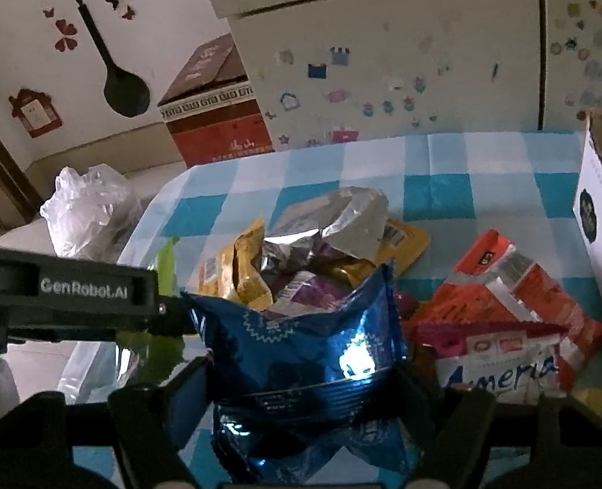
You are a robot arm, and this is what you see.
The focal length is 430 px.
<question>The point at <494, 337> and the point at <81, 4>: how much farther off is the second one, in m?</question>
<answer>0.592</answer>
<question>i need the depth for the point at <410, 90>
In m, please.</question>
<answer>0.350</answer>
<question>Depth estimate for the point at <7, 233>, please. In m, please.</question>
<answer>1.115</answer>
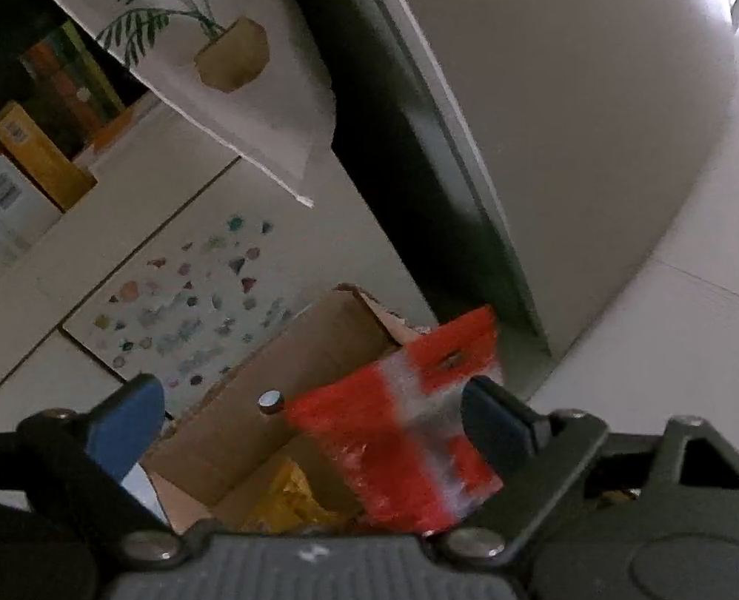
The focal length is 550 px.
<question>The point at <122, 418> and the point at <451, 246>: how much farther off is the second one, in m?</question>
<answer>0.515</answer>
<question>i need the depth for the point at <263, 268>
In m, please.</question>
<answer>0.457</answer>
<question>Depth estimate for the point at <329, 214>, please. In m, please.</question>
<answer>0.473</answer>
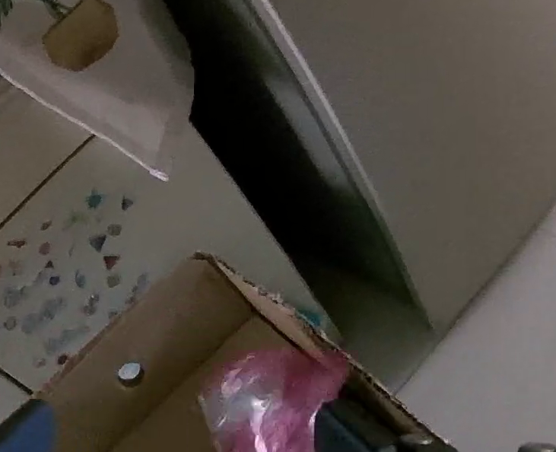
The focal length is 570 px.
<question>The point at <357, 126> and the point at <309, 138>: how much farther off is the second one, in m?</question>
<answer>0.085</answer>
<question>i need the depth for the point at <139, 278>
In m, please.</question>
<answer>0.476</answer>
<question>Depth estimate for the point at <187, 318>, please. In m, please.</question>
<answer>0.372</answer>
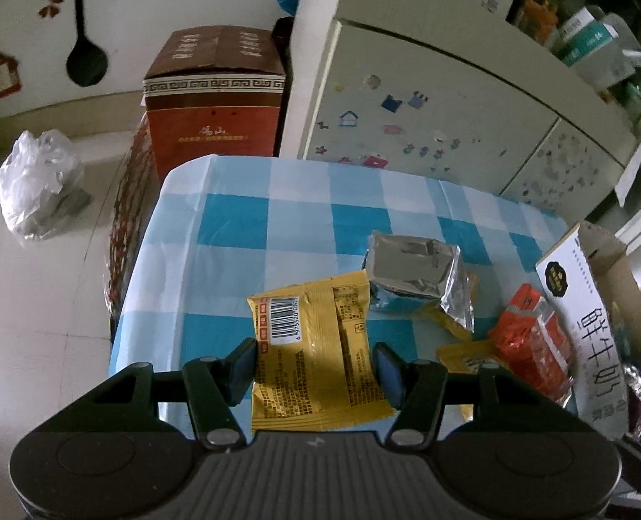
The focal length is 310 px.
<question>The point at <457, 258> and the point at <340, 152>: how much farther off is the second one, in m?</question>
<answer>0.083</answer>
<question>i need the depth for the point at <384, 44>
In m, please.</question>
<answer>0.201</answer>
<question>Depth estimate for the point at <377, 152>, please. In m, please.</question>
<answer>0.298</answer>
